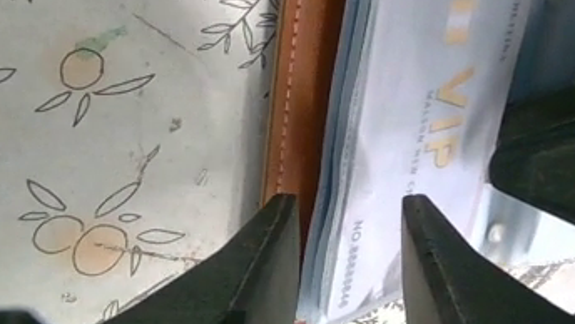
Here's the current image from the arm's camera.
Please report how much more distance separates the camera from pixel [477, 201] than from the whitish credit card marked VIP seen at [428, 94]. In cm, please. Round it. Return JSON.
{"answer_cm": 3}
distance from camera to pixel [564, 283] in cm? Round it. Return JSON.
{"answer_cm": 25}
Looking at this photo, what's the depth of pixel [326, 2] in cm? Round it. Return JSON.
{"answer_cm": 15}
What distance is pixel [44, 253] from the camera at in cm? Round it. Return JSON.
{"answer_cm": 16}
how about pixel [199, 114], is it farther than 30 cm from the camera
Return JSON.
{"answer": false}
